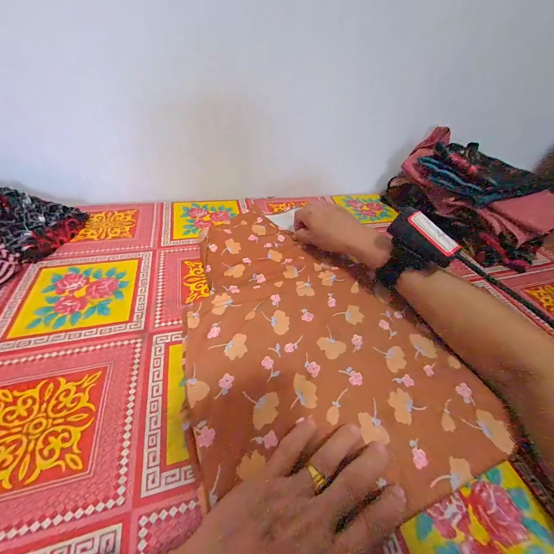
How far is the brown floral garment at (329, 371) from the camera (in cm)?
30.5
